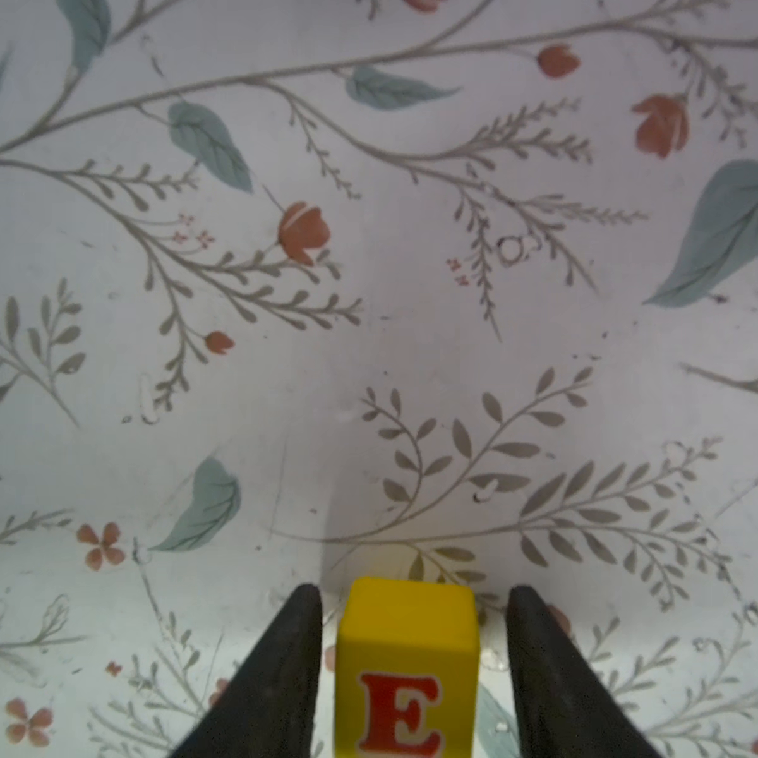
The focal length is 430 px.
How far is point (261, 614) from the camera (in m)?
0.107
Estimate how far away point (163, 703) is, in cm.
11.1
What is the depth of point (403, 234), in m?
0.094
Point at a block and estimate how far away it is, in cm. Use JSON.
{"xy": [409, 625], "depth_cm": 8.8}
